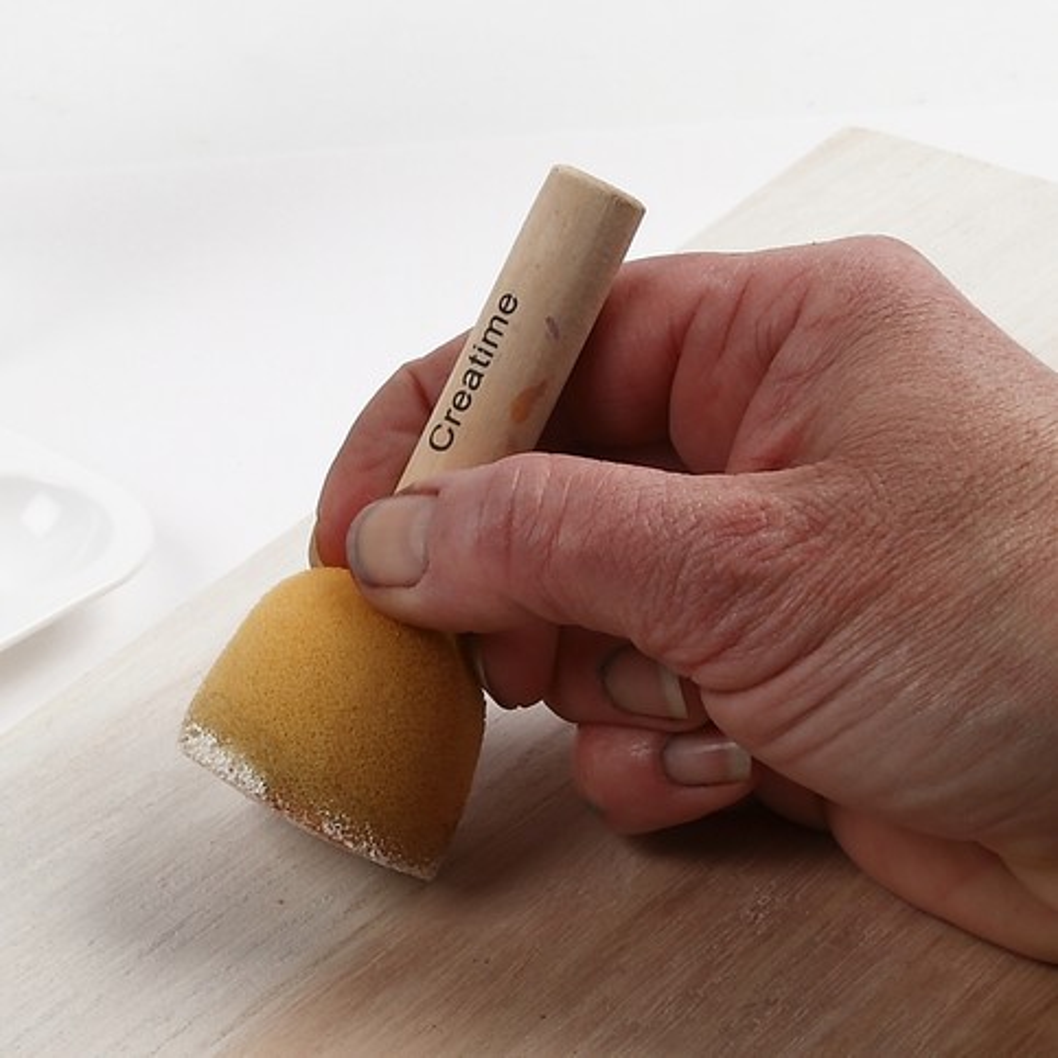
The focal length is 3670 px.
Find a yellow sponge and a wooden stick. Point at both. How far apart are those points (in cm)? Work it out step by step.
Yellow sponge: pixel (342, 721), depth ~ 56.6 cm
Wooden stick: pixel (531, 325), depth ~ 57.2 cm
Gap across the image ~ 6.8 cm
Depth gap = 57.2 - 56.6 = 0.6 cm
Distance = sqrt(gap across the image**2 + depth gap**2) = sqrt(6.8**2 + 0.6**2) = 6.8 cm
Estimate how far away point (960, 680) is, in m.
0.532
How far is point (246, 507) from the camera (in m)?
0.740
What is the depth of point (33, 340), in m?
0.798
